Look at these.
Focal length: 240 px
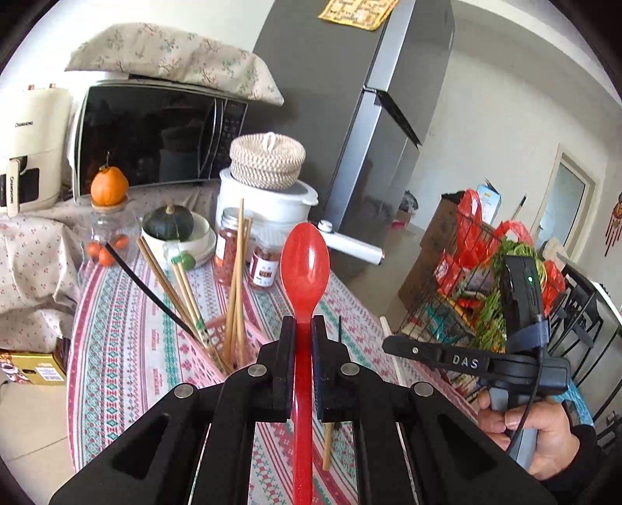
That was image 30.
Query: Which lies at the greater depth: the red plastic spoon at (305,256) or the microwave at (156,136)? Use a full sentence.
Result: Of the red plastic spoon at (305,256) and the microwave at (156,136), the one with the larger depth is the microwave.
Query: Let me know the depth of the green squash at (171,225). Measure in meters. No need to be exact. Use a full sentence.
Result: In camera coordinates, the green squash at (171,225) has a depth of 0.41 m.
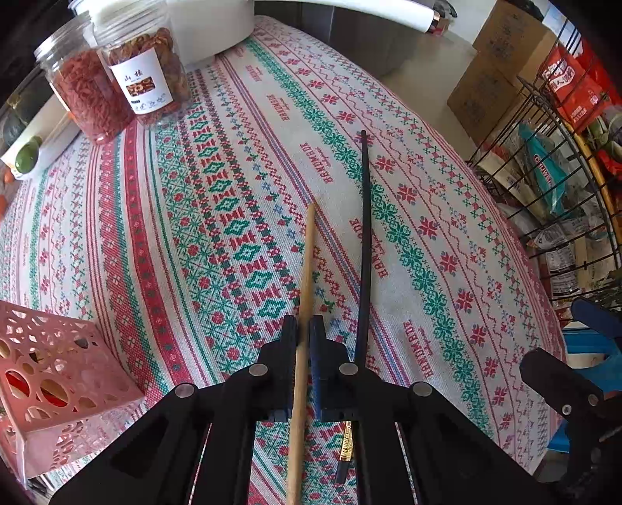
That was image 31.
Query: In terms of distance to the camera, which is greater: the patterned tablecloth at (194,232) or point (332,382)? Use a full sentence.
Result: From the camera's viewpoint, the farther of the patterned tablecloth at (194,232) and point (332,382) is the patterned tablecloth at (194,232).
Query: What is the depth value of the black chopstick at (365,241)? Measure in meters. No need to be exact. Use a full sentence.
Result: From the lens, the black chopstick at (365,241) is about 0.15 m away.
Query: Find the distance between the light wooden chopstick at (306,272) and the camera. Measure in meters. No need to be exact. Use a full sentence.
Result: The z-distance from the camera to the light wooden chopstick at (306,272) is 0.14 m.
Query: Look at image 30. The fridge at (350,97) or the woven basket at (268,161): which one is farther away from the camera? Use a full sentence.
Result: Of the fridge at (350,97) and the woven basket at (268,161), the more distant from the viewpoint is the fridge.
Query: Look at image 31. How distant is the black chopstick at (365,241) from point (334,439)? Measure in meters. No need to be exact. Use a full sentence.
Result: Measured in 3D, the distance from point (334,439) to the black chopstick at (365,241) is 0.12 m.
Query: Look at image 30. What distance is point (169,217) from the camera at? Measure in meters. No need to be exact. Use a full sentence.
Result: The distance from the camera to point (169,217) is 0.42 m.
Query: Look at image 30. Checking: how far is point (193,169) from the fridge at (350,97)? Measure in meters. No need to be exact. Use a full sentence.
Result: A straight line from point (193,169) to the fridge at (350,97) would be 0.50 m long.
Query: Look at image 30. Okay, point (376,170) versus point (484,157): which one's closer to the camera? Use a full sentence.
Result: Looking at point (376,170) and point (484,157), the camera sits closer to point (376,170).
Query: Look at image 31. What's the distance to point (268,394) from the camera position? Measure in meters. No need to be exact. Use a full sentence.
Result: The z-distance from the camera to point (268,394) is 0.07 m.
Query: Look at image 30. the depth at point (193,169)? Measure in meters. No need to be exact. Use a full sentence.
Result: Along the camera's viewing axis, point (193,169) is 0.57 m out.
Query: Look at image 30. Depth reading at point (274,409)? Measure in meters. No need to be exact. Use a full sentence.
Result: Along the camera's viewing axis, point (274,409) is 0.06 m out.
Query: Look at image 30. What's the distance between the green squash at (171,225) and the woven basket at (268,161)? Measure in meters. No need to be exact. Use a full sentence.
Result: A string stretched from the green squash at (171,225) to the woven basket at (268,161) would measure 0.23 m.
